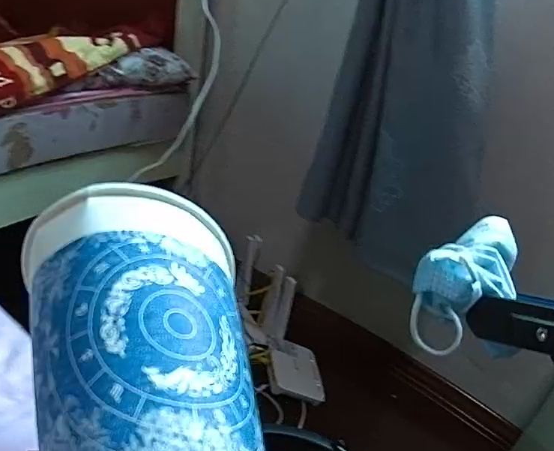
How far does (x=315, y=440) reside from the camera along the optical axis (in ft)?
1.48

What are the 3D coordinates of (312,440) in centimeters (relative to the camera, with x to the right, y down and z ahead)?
(4.6, 22.2, 45.1)

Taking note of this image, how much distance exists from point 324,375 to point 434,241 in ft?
1.34

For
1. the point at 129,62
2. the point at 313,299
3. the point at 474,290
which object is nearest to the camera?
the point at 474,290

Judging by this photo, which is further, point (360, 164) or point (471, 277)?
point (360, 164)

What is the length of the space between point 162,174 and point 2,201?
1.342 feet

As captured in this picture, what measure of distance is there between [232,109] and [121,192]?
0.94 meters

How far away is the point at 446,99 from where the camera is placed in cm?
61.8

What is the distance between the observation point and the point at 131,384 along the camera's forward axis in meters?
0.08

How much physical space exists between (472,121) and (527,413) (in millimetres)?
572

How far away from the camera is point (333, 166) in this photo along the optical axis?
0.75 metres

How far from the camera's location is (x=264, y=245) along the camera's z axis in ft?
3.52

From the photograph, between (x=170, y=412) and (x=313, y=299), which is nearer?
(x=170, y=412)

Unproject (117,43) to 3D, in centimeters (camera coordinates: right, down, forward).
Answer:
(-28.1, -37.3, 82.1)

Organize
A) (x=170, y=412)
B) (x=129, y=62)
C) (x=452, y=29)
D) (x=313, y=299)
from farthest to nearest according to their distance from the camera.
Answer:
(x=313, y=299)
(x=129, y=62)
(x=452, y=29)
(x=170, y=412)

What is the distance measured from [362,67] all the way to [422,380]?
615mm

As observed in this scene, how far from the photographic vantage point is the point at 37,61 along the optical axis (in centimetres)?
68.8

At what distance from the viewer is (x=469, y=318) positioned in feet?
0.59

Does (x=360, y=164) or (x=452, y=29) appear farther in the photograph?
(x=360, y=164)

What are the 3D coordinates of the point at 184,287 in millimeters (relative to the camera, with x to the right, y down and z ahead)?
(-22, 14, 105)

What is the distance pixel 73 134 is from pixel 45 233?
2.429ft

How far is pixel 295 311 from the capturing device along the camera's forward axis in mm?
1039

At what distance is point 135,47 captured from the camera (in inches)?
33.61
